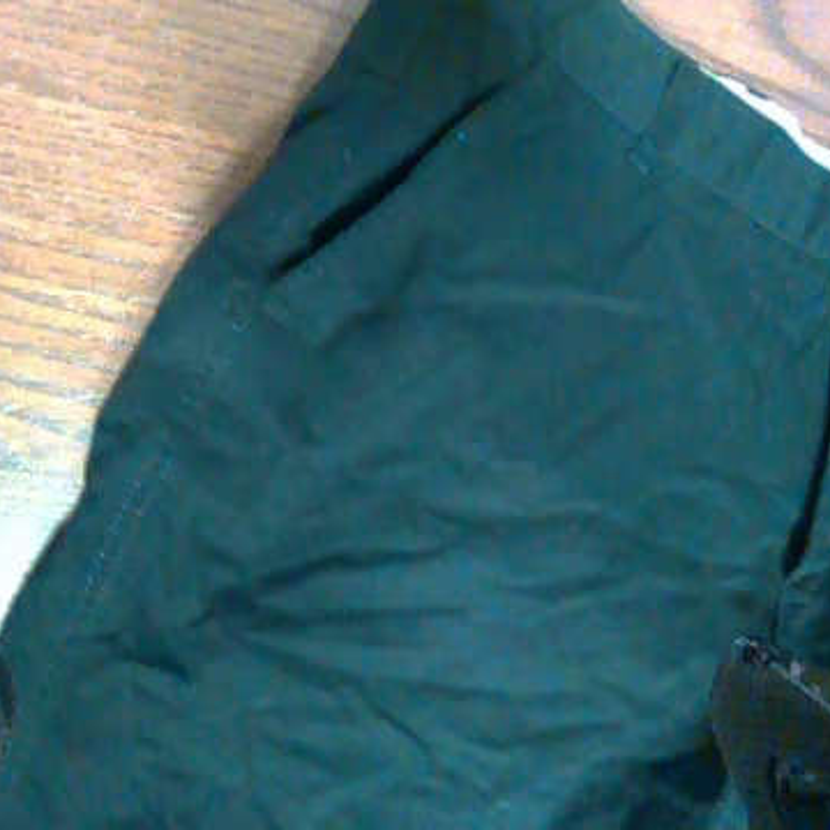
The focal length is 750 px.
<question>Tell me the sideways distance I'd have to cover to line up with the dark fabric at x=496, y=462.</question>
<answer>right 5.4 cm</answer>
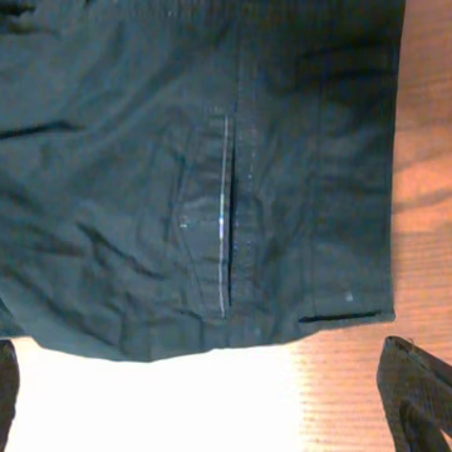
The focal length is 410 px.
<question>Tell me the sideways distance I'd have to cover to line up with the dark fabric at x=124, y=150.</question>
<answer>left 4.3 cm</answer>
